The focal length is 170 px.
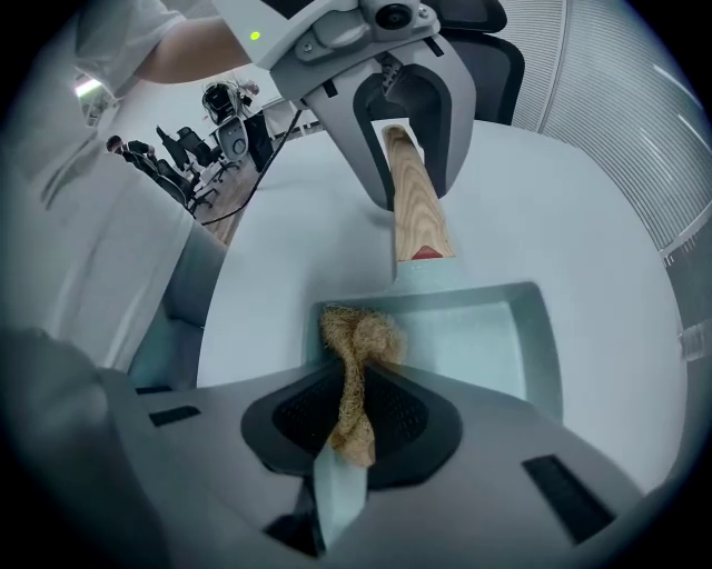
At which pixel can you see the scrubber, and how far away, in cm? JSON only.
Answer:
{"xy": [361, 332], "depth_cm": 10.9}

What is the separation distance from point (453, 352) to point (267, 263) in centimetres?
18.9

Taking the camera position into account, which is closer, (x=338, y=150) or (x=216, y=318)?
(x=216, y=318)

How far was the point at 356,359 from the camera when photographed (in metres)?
0.105

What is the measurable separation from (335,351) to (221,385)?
0.131 metres

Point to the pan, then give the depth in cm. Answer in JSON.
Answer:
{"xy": [480, 332], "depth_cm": 10.3}

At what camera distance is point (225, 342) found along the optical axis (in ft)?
0.461

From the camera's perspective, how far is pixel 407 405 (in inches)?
2.59

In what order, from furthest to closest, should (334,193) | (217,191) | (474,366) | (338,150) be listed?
(217,191)
(338,150)
(334,193)
(474,366)

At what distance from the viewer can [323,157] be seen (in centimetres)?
23.1

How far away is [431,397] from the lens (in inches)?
2.41

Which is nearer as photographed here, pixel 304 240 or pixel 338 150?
pixel 304 240

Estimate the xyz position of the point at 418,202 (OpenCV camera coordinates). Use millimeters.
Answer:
(38, -52, 100)

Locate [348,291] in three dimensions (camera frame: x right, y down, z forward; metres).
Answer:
(-0.009, 0.008, 0.138)

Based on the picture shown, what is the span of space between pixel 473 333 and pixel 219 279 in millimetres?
269

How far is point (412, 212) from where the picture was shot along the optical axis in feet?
0.328

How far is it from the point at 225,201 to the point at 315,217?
2.535 meters

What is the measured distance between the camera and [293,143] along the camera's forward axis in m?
0.283

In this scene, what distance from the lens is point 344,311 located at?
118 millimetres
